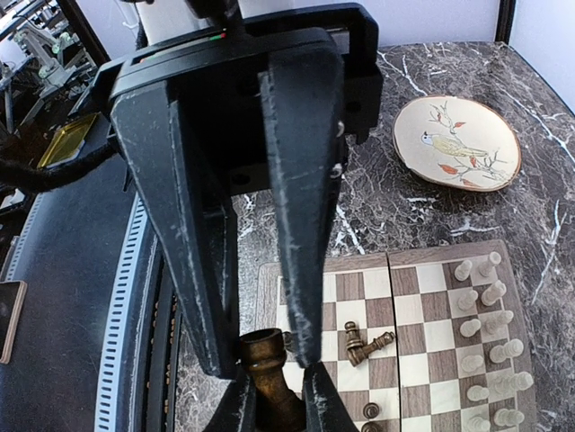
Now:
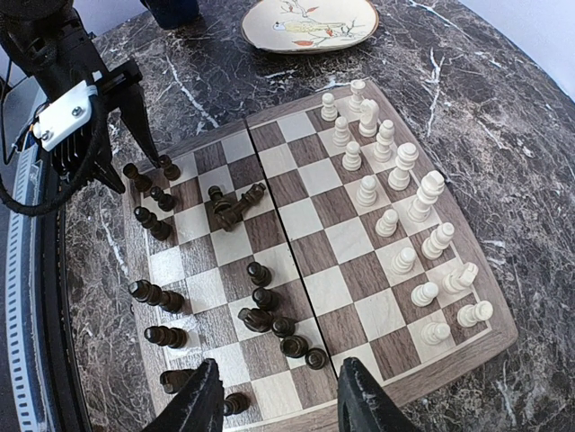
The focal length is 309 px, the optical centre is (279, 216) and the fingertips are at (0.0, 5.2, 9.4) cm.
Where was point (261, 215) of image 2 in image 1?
[384, 358]
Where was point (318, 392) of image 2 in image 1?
out of view
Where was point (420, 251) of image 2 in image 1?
[492, 416]
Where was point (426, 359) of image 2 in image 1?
out of view
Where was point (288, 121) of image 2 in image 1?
[426, 270]
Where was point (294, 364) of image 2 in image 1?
out of view
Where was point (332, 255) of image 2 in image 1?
[429, 406]
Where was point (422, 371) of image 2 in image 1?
out of view
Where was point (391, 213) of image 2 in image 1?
[483, 383]
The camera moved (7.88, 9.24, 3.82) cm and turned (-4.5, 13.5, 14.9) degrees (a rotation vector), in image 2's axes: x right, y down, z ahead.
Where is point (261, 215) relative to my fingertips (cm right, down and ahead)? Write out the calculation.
Same point in image 1: (384, 358)
Lens distortion: too large to triangulate
Estimated depth ≈ 25.1 cm
Right of the camera = (x − centre x) × depth / focal length = (261 − 279) × 25.1 / 309 = -1.5 cm
Down from the camera = (y − centre y) × depth / focal length = (215 − 216) × 25.1 / 309 = -0.1 cm
Offset = (right, down, depth) − fingertips = (-1.5, -0.1, 25.1) − (0.0, 5.2, 9.4) = (-1.5, -5.3, 15.7) cm
Between the fingers? no
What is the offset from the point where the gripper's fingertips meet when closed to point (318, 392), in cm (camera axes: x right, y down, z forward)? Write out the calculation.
Same point in image 1: out of view, so can't triangulate
Estimated depth ≈ 18.7 cm
Right of the camera ≈ 2.7 cm
Down from the camera ≈ 12.0 cm
Offset = (right, down, depth) − fingertips = (2.7, 12.0, 18.7) − (0.0, 5.2, 9.4) = (2.7, 6.8, 9.3) cm
Between the fingers? no
